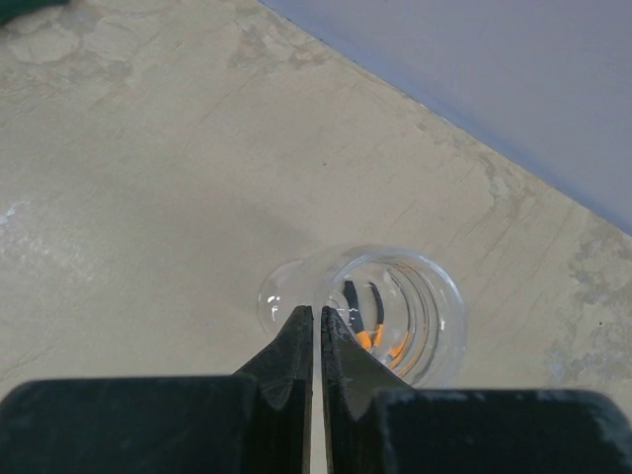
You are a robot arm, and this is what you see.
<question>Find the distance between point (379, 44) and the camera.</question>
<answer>Approximately 34.5 centimeters.</answer>
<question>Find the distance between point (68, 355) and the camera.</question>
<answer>Approximately 28.5 centimeters.</answer>
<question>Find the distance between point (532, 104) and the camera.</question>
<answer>Approximately 33.2 centimeters.</answer>
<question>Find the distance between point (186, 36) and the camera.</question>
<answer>Approximately 32.6 centimeters.</answer>
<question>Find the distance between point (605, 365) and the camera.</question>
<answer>Approximately 38.1 centimeters.</answer>
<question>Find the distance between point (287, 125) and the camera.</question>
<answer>Approximately 33.7 centimeters.</answer>
